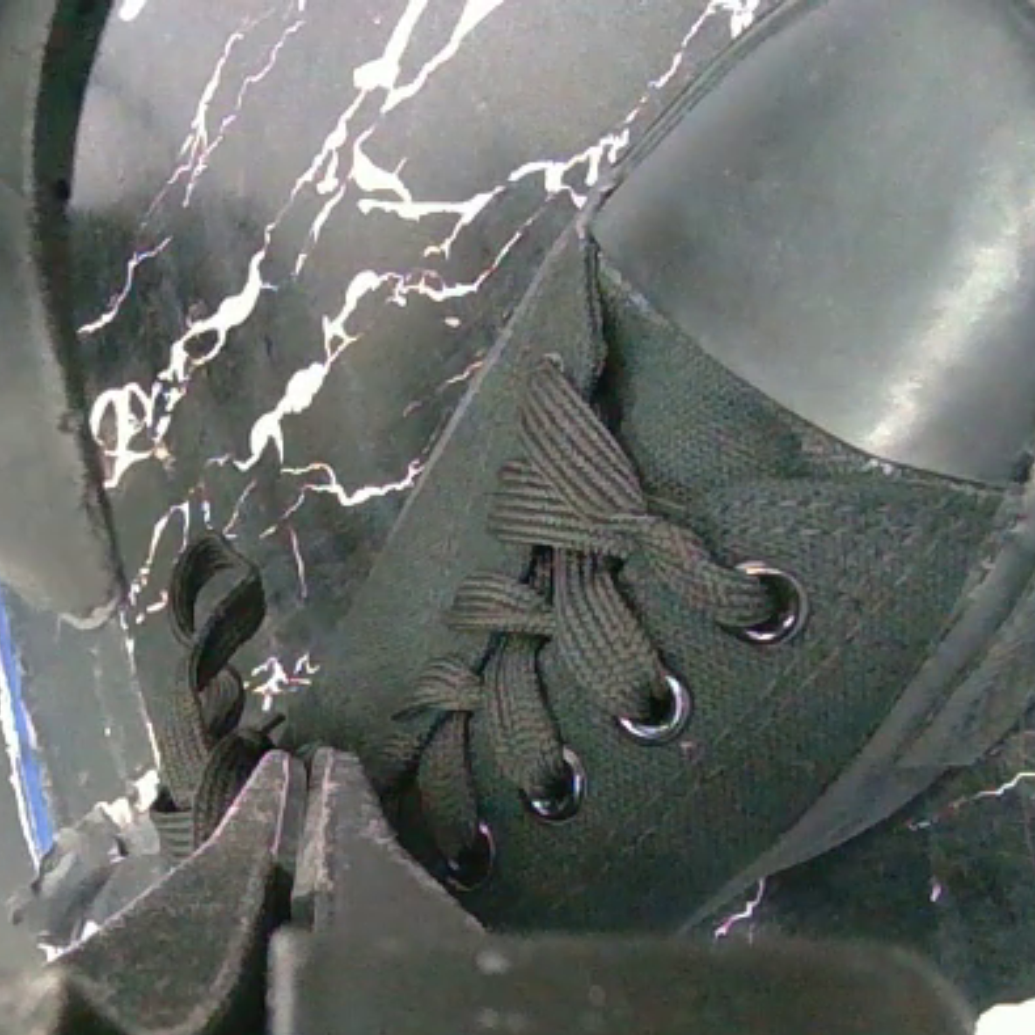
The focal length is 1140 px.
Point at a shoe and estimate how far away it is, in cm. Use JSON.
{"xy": [787, 517], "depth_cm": 12.1}
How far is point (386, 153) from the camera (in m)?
0.232
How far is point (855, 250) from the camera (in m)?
0.118
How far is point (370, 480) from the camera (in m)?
0.235
